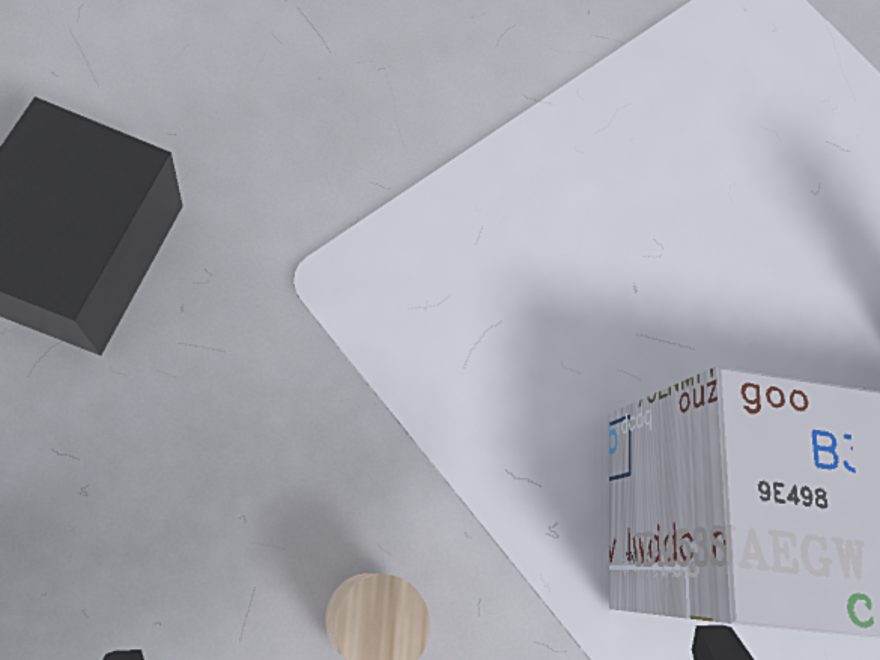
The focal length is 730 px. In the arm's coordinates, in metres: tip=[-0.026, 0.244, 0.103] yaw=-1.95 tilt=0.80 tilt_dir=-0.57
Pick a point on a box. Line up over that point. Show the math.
Box: pixel (754, 504)
Going straight down, the gripper lands at: (385, 631)
Error right in the picture ≈ 0.074 m
Error up in the picture ≈ 0.023 m
Picture right, in the arm's axes = (cos(yaw), sin(yaw)) = (cos(-1.95), sin(-1.95)) = (-0.370, -0.929)
Picture up, in the arm's axes = (-sin(yaw), cos(yaw)) = (0.929, -0.370)
Move = error right · picture right + error up · picture up = 0.074 · (-0.370, -0.929) + 0.023 · (0.929, -0.370) = (-0.006, -0.077) m
Target = tip + move = (-0.026, 0.244) + (-0.006, -0.077) = (-0.032, 0.167) m
Length of the move = √((-0.006)² + (-0.077)²) = 0.077 m
Already lined up (within 0.02 m)? 0.077 ≥ 0.02, so no
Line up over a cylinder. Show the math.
Cylinder: pixel (378, 621)
Going straight down, the gripper lands at: (385, 631)
Error right in the picture ≈ -0.002 m
Error up in the picture ≈ 0.001 m
Picture right, in the arm's axes = (cos(yaw), sin(yaw)) = (cos(-1.95), sin(-1.95)) = (-0.370, -0.929)
Picture up, in the arm's axes = (-sin(yaw), cos(yaw)) = (0.929, -0.370)
Move = error right · picture right + error up · picture up = -0.002 · (-0.370, -0.929) + 0.001 · (0.929, -0.370) = (0.002, 0.001) m
Target = tip + move = (-0.026, 0.244) + (0.002, 0.001) = (-0.024, 0.245) m
Length of the move = √(0.002² + 0.001²) = 0.002 m
Already lined up (within 0.02 m)? 0.002 < 0.02, so yes
